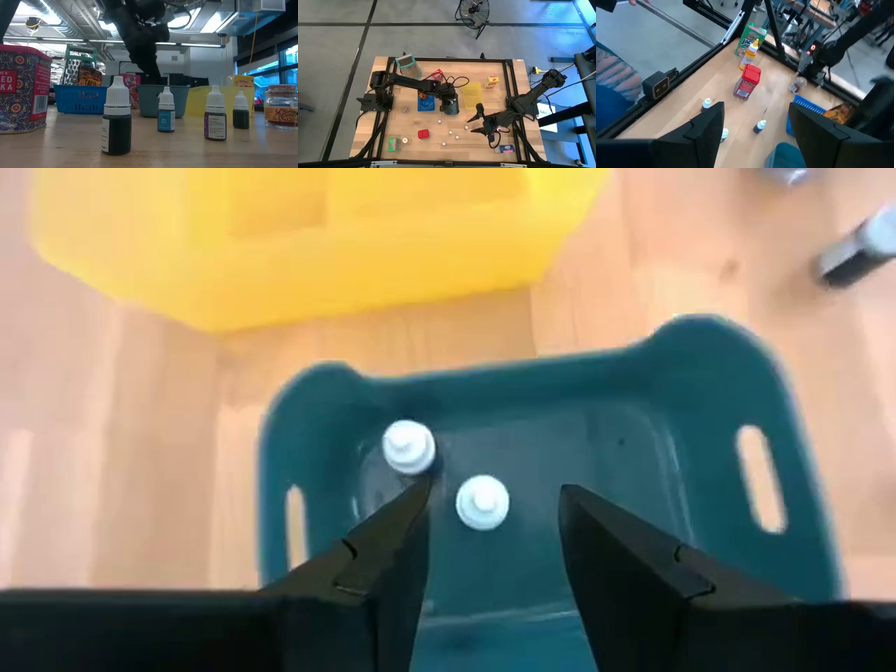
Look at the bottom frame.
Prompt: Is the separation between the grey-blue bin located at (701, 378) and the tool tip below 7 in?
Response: Yes.

